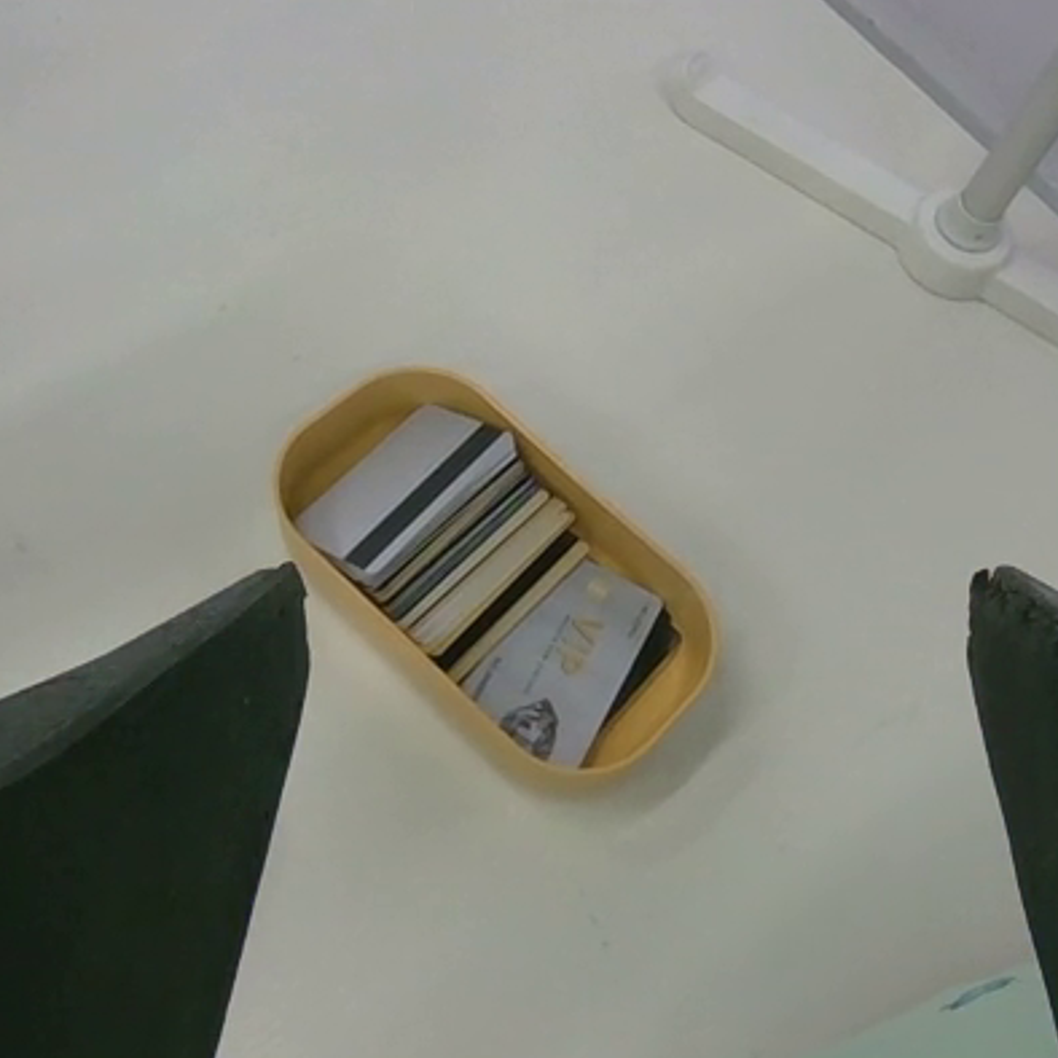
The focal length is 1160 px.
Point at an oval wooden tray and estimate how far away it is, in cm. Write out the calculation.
Location: (339, 433)
Edge pixels: (316, 416), (664, 732)
Size in pixels = sqrt((664 - 316)^2 + (732 - 416)^2) = 470 px
True size: about 19.2 cm
Depth = focal length * true size / size in pixels = 1160 * 19.2 / 470 = 47.4 cm
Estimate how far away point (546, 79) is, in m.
0.652
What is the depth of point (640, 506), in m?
0.529
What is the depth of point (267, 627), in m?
0.131
